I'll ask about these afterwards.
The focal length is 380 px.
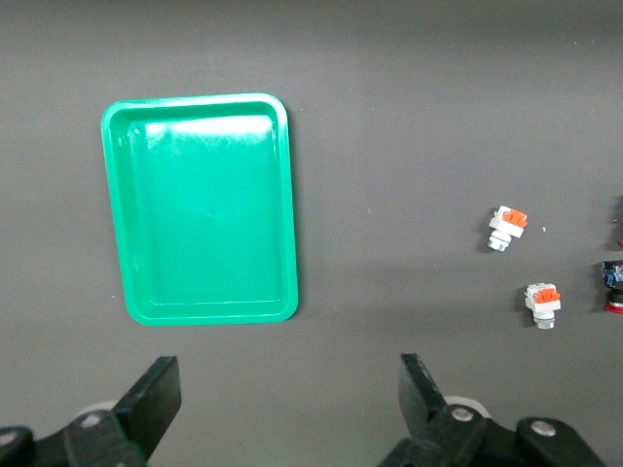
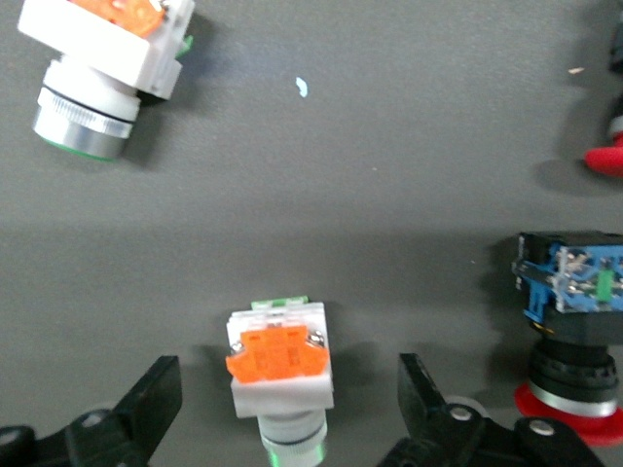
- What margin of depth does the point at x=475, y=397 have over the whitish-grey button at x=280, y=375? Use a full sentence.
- Relative to the whitish-grey button at x=280, y=375, the point at x=475, y=397 is further back by 3.4 centimeters.
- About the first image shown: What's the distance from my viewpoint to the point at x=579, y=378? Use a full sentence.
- The distance between the lens and the point at x=579, y=378 is 60.2 centimeters.
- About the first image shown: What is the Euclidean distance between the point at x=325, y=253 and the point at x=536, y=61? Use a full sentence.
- The actual distance between the point at x=325, y=253 and the point at x=536, y=61 is close to 40.0 centimeters.
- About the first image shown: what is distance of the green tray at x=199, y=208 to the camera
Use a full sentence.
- The photo places the green tray at x=199, y=208 at a depth of 57.1 centimeters.
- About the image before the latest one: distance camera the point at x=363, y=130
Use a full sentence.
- The point at x=363, y=130 appears at a camera distance of 54.3 centimeters.
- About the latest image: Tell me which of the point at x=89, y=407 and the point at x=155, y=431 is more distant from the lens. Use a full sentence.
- Of the point at x=89, y=407 and the point at x=155, y=431, the one with the larger depth is the point at x=89, y=407.
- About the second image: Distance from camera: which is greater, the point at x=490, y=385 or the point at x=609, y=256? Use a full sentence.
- From the camera's viewpoint, the farther of the point at x=490, y=385 and the point at x=609, y=256 is the point at x=490, y=385.
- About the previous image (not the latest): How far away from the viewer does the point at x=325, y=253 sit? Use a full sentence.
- In camera coordinates, the point at x=325, y=253 has a depth of 57.7 centimeters.
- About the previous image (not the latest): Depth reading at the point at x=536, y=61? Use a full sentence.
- From the lens, the point at x=536, y=61 is about 51.8 centimeters away.
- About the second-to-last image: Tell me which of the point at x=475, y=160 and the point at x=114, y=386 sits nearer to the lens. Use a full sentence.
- Of the point at x=475, y=160 and the point at x=114, y=386, the camera is closer to the point at x=475, y=160.
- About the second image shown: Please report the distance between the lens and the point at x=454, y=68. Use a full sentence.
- The point at x=454, y=68 appears at a camera distance of 14.0 centimeters.
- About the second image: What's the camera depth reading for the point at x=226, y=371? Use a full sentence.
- Relative to the camera, the point at x=226, y=371 sits at a depth of 16.8 centimeters.
